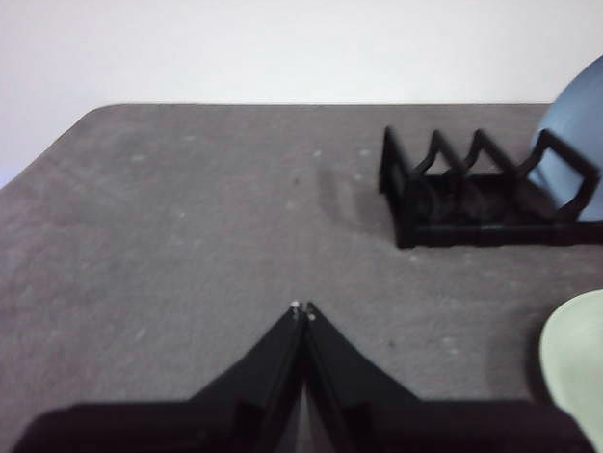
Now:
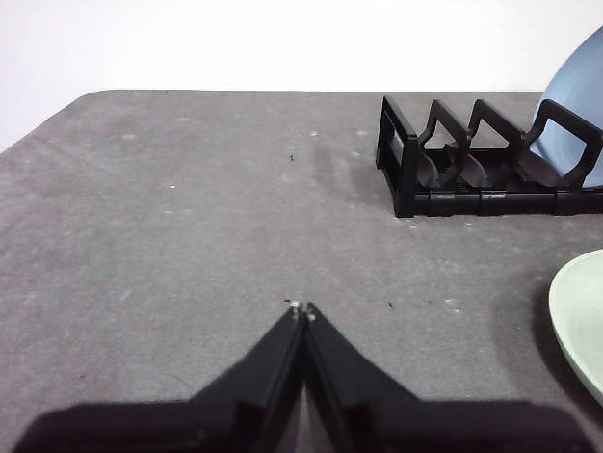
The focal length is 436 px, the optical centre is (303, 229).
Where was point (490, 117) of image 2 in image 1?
[489, 147]
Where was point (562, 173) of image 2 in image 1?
[559, 205]
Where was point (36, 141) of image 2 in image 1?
[48, 163]
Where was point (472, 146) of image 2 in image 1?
[473, 172]
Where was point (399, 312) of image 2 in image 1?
[399, 352]
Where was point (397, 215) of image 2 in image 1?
[398, 245]
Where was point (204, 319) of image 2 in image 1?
[215, 359]
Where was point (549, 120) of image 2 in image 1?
[548, 149]
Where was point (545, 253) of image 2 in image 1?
[541, 287]
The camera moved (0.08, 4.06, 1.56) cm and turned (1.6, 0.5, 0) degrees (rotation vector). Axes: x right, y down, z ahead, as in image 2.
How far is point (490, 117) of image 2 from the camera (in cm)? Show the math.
In image 1: (489, 147)
Lens distortion: small
Without the rotation = (489, 147) rotated by (-1.6, -0.5, 0) degrees = (484, 160)
Disparity in y = 160 - 117 = 43 px
Pixels from centre = 160 - 229 = -69 px
Depth = (focal length · move down - pixels from centre · move ahead) / disparity = (436 · 4.06 - (-69) · 1.56) / 43 = (1770.16 - (-107.64)) / 43 = 1877.8 / 43 = 43.7 cm
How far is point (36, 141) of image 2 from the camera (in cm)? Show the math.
In image 1: (48, 163)
Lens distortion: small
Without the rotation = (48, 163) rotated by (-1.6, -0.5, 0) degrees = (44, 175)
Disparity in y = 175 - 141 = 34 px
Pixels from centre = 175 - 229 = -54 px
Depth = (focal length · move down - pixels from centre · move ahead) / disparity = (436 · 4.06 - (-54) · 1.56) / 34 = (1770.16 - (-84.24)) / 34 = 1854.4 / 34 = 54.5 cm
